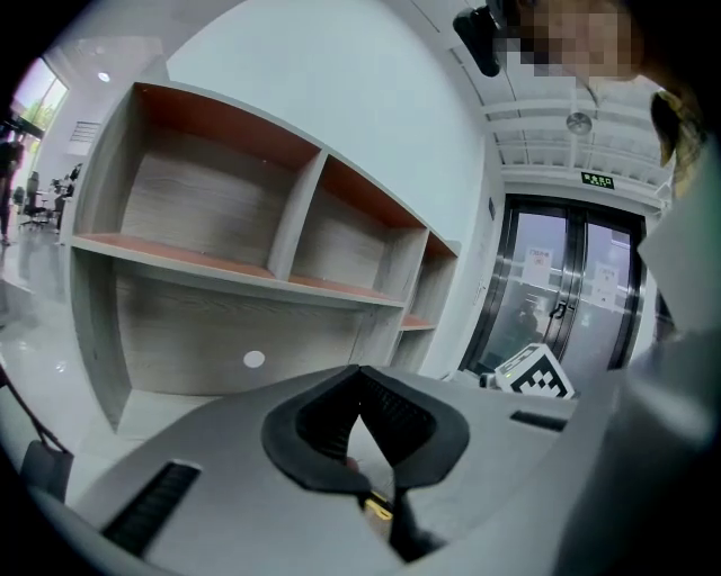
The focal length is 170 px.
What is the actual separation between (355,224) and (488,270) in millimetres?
1922

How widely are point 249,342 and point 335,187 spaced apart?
398mm

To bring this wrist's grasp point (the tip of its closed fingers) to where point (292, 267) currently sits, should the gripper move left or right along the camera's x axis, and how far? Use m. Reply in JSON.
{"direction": "left", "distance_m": 0.157}

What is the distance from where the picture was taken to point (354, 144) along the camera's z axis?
368mm

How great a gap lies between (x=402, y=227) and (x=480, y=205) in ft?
3.75

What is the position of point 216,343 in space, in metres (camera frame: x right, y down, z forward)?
(-0.308, 0.125, 0.296)

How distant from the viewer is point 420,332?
651 millimetres

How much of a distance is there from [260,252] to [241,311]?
0.430 ft

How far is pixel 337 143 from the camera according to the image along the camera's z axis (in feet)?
1.12

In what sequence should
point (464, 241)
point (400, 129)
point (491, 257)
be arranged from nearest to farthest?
1. point (400, 129)
2. point (464, 241)
3. point (491, 257)

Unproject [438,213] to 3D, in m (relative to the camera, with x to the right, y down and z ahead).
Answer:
(0.355, -0.325, 0.680)

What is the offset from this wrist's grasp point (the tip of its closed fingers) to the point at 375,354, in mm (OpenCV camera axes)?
(41, 146, 361)

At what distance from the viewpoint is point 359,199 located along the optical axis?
36.7cm

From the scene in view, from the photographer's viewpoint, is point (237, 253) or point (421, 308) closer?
point (237, 253)

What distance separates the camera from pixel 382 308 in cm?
48.3

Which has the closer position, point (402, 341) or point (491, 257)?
point (402, 341)

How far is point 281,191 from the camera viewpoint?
307mm

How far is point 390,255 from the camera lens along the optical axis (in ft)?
1.62

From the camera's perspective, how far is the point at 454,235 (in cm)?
82.9

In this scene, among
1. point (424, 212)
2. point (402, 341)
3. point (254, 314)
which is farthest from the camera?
point (402, 341)

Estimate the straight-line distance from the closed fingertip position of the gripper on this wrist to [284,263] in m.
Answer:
0.18

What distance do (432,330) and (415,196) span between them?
0.51 metres

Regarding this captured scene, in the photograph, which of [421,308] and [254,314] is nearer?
[254,314]

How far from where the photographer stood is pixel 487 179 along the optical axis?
3.750 ft

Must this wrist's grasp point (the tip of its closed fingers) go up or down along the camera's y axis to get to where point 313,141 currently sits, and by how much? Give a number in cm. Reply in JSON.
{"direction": "up", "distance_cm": 26.4}

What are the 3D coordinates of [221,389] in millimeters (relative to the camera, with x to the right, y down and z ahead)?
(-338, 256, 312)

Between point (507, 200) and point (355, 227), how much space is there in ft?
8.38
